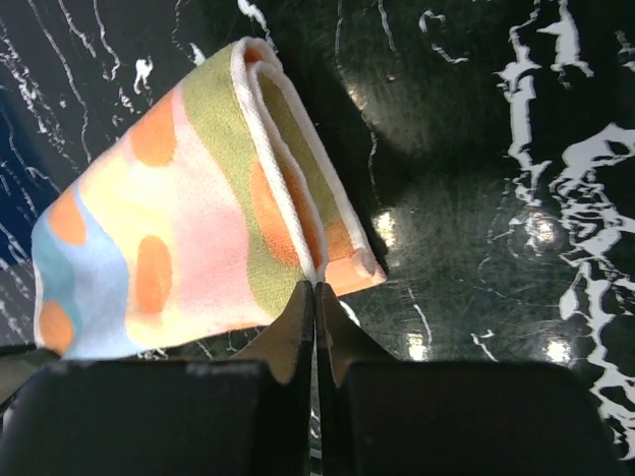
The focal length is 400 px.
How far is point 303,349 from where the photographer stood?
8.6cm

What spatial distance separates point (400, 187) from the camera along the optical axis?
7.13 inches

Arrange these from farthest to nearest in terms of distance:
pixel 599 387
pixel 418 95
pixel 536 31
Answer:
1. pixel 599 387
2. pixel 418 95
3. pixel 536 31

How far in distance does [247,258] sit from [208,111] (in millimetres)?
64

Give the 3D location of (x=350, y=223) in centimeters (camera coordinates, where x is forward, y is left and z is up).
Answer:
(18.5, -1.5, 0.7)

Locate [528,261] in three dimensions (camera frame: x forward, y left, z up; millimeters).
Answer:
(171, -91, -10)

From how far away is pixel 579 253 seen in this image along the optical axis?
16.0cm

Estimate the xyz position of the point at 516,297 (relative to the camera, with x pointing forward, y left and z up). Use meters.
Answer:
(0.181, -0.091, -0.027)

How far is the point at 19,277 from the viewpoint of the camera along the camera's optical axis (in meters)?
0.42

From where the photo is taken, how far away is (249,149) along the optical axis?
15.6 centimetres

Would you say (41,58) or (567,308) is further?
(41,58)

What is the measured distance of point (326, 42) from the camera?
0.543 feet

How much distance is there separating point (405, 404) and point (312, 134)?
15.7cm

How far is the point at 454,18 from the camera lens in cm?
14.1

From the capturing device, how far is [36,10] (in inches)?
9.03

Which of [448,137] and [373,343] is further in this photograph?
[448,137]

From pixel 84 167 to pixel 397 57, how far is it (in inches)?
9.12

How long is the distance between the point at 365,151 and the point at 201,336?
0.13 meters

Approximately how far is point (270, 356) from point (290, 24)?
0.14m

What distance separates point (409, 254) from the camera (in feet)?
0.64

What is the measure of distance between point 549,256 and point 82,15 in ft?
0.87

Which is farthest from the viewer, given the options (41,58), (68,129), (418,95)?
(68,129)
